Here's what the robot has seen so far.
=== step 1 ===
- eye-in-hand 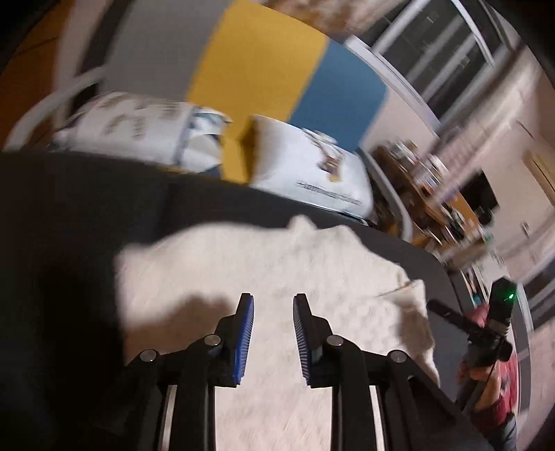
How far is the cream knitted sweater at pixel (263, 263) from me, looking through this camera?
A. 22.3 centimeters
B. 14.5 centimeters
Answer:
A
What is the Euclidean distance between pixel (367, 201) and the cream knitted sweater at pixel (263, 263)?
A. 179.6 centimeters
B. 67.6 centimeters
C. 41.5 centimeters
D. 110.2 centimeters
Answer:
B
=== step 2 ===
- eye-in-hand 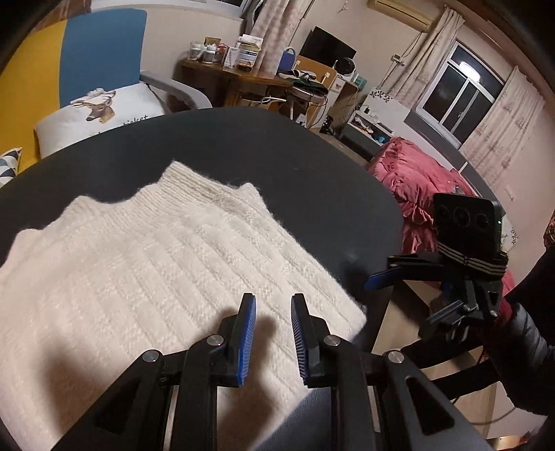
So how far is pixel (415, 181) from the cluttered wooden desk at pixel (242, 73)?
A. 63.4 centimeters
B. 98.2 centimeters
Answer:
B
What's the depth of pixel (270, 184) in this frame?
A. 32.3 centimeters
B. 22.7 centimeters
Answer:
A
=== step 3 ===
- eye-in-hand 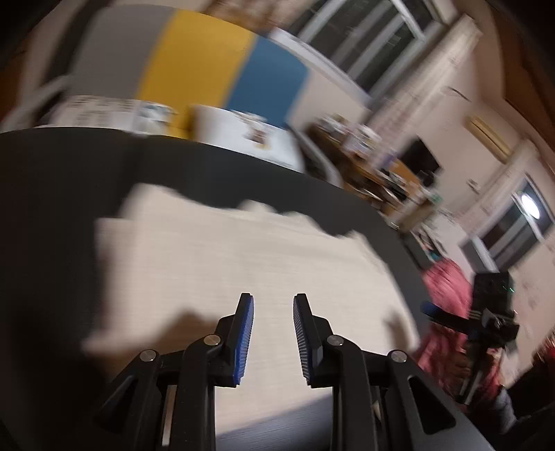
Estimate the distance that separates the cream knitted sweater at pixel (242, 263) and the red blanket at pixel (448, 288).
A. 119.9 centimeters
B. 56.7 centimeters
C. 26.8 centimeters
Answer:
A
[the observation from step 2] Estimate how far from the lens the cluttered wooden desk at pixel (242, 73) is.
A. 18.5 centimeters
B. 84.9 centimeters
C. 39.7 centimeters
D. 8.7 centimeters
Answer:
B
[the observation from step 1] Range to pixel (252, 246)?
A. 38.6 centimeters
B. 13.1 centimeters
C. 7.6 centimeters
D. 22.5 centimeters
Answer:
D
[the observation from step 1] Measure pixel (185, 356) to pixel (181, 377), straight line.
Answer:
1.2 centimeters.
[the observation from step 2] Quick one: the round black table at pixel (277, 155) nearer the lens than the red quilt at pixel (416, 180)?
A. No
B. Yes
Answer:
B
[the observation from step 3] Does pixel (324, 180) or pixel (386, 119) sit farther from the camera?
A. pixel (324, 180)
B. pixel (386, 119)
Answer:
B
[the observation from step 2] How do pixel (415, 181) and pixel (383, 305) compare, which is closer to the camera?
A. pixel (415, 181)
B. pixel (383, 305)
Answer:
B
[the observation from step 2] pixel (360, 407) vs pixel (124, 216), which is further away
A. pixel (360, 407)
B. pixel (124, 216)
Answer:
B
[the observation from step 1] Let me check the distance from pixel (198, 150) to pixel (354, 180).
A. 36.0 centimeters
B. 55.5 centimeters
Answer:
B
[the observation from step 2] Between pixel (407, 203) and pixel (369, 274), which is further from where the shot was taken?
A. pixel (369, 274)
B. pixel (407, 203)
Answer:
B
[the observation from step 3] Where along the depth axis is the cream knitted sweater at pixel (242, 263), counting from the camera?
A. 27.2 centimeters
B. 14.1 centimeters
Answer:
A
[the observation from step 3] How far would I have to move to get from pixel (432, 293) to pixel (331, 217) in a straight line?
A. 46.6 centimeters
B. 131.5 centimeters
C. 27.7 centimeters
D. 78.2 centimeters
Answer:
D
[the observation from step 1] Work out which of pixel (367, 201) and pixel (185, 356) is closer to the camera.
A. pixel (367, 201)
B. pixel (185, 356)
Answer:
B
